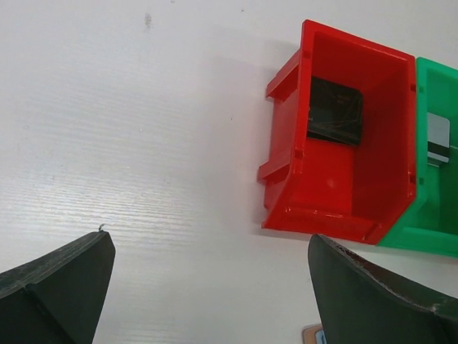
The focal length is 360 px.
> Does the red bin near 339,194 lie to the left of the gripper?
No.
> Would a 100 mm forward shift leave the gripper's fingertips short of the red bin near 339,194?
Yes.
